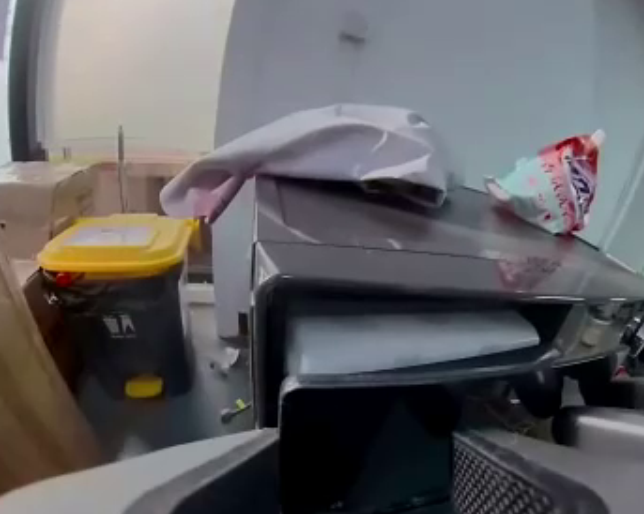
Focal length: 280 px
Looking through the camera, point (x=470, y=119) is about 95.8 cm away.
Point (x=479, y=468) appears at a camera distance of 6.8 cm.
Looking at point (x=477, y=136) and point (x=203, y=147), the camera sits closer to point (x=477, y=136).
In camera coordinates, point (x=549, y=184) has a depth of 37.0 cm.
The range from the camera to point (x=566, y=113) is 98.2 cm.
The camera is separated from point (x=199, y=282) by 138.3 cm.
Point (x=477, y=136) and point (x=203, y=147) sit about 112.4 cm from each other.
